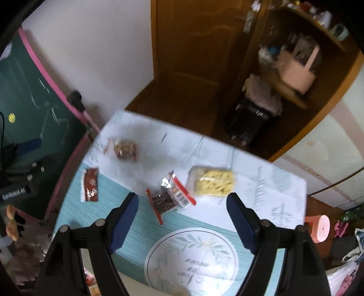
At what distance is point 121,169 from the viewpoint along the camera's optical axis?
1.014 feet

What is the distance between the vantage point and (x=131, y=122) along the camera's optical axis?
0.370 meters

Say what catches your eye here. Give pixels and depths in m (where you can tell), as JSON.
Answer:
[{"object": "yellow snack pack", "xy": [213, 184], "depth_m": 0.276}, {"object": "red-edged dark snack pack", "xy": [170, 197], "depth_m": 0.276}, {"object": "pink stool", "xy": [319, 229]}, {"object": "round leaf-print mat", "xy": [192, 259], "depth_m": 0.232}]

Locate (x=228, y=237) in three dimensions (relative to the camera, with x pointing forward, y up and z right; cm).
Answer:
(25.7, -17.6, 10.1)

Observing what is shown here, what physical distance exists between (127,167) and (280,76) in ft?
2.745

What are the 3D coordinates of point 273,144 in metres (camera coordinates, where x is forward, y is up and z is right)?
(0.798, 0.079, 0.614)

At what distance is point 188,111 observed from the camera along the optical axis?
1.291 meters

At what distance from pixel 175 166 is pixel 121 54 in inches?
39.97

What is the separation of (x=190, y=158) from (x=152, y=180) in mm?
106

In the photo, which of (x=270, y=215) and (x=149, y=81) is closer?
(x=270, y=215)

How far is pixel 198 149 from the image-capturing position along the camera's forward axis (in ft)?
1.137

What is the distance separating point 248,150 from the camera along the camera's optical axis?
1155mm

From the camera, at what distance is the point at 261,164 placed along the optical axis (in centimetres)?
34.0

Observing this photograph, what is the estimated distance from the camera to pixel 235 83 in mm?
1086

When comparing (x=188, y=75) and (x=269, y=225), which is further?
(x=188, y=75)

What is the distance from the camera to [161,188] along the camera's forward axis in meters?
0.297

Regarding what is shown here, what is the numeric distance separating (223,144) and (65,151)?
1.915ft

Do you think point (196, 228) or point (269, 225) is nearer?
point (269, 225)
